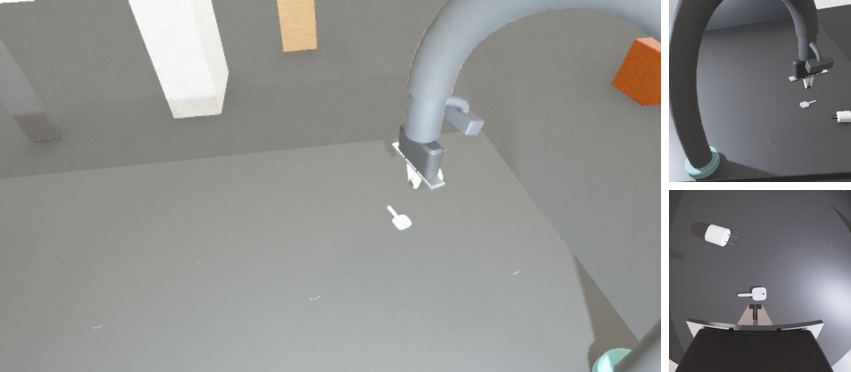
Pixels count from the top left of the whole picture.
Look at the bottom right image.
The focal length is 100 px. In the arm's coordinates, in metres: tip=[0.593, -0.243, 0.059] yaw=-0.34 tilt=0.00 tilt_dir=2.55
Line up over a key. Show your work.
Key: at (756, 293)
Spot straight below the gripper: (755, 285)
Error right in the image ≈ 0.002 m
Error up in the image ≈ -0.017 m
Image right, in the arm's axes = (cos(yaw), sin(yaw)) = (cos(-0.34), sin(-0.34)) = (0.943, -0.333)
Image up, in the arm's axes = (-sin(yaw), cos(yaw)) = (0.333, 0.943)
Move = error right × image right + error up × image up = 0.002 × (0.943, -0.333) + (-0.017) × (0.333, 0.943) = (-0.004, -0.017) m
Target = tip + move = (0.593, -0.243) + (-0.004, -0.017) = (0.589, -0.260) m
Length of the move = √((-0.004)² + (-0.017)²) = 0.017 m
Lined up already (within 0.02 m)? 0.017 < 0.02, so yes
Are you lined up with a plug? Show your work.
Plug: at (718, 235)
Spot straight below the gripper: (755, 285)
Error right in the image ≈ -0.061 m
Error up in the image ≈ 0.092 m
Image right, in the arm's axes = (cos(yaw), sin(yaw)) = (cos(-0.34), sin(-0.34)) = (0.943, -0.333)
Image up, in the arm's axes = (-sin(yaw), cos(yaw)) = (0.333, 0.943)
Move = error right × image right + error up × image up = -0.061 × (0.943, -0.333) + 0.092 × (0.333, 0.943) = (-0.027, 0.107) m
Target = tip + move = (0.593, -0.243) + (-0.027, 0.107) = (0.566, -0.136) m
Length of the move = √((-0.027)² + 0.107²) = 0.110 m
Lined up (within 0.02 m)? 0.110 ≥ 0.02, so no
